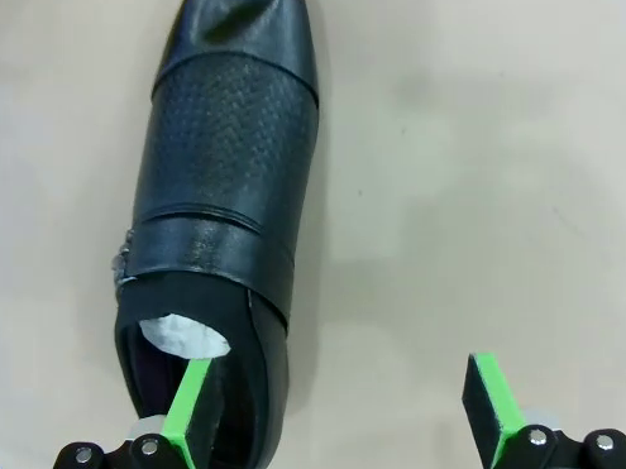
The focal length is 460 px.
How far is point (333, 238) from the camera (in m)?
0.243
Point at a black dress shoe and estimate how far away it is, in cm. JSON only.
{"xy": [205, 257], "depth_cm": 15.8}
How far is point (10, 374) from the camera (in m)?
0.292
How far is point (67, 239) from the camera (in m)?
0.259
